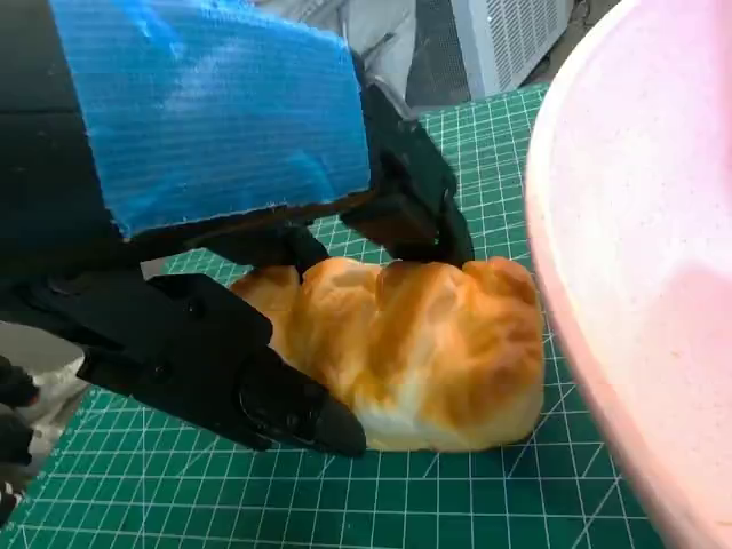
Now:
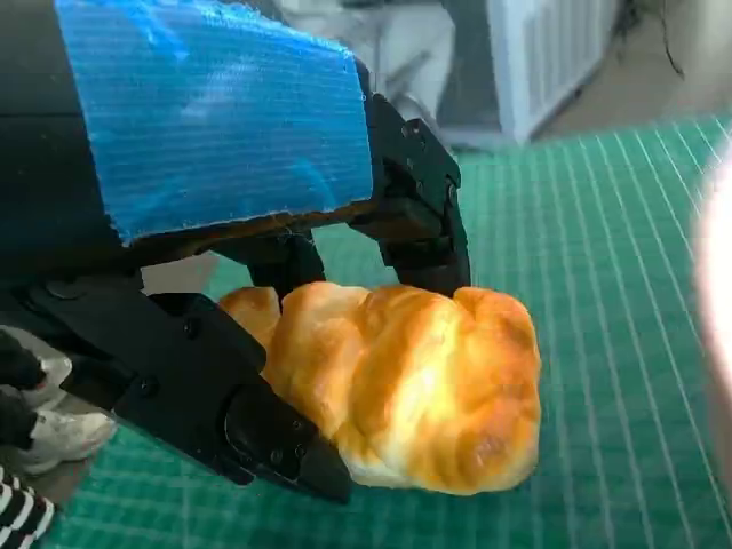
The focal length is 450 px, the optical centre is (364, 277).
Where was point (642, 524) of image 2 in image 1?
[564, 438]
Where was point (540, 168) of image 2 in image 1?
[483, 127]
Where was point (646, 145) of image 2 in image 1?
hidden
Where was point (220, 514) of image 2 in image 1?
[178, 476]
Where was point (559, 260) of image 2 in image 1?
[498, 210]
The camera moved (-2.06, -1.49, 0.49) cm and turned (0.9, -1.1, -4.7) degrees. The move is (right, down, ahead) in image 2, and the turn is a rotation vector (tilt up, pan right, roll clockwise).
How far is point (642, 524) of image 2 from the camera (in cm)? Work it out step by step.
In image 1: (564, 438)
Lens distortion: small
Corrected for the turn = (564, 438) rotated by (-0.9, 1.1, 4.7) degrees = (561, 464)
Parallax in x = 561 - 642 = -81 px
Pixels from centre = 561 - 364 = 197 px
Depth = (focal length × move right - pixels from centre × move ahead) / parallax = (450 × (-2.06) - 197 × 0.49) / (-81) = (-927 - 96.53) / (-81) = -1023.53 / (-81) = 12.6 cm
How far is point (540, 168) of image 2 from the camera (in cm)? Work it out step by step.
In image 1: (483, 127)
Lens distortion: small
Corrected for the turn = (483, 127) rotated by (-0.9, 1.1, 4.7) degrees = (503, 145)
Parallax in x = 503 - 540 = -37 px
Pixels from centre = 503 - 364 = 139 px
Depth = (focal length × move right - pixels from centre × move ahead) / parallax = (450 × (-2.06) - 139 × 0.49) / (-37) = (-927 - 68.11) / (-37) = -995.11 / (-37) = 26.9 cm
